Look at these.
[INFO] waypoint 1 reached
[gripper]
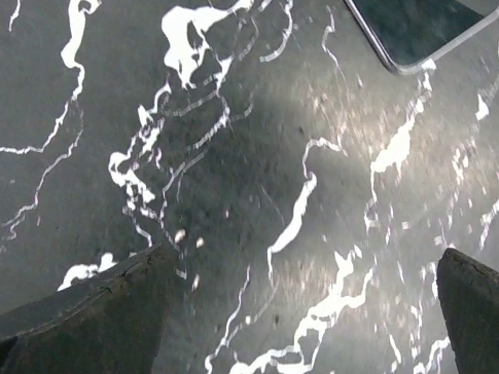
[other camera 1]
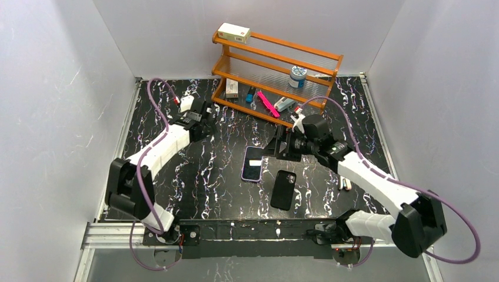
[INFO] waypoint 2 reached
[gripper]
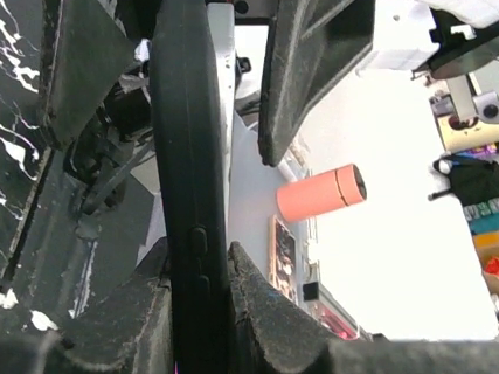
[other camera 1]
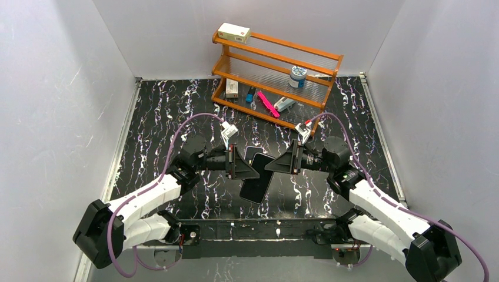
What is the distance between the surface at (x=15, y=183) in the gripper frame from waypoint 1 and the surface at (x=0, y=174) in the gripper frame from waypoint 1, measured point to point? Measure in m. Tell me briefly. Best guess: 0.009 meters.
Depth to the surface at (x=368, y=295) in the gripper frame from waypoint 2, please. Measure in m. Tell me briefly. The depth is 2.277 meters.
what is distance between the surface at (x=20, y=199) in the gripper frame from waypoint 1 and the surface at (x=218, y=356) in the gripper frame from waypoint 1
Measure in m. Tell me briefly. Around 0.140 meters.
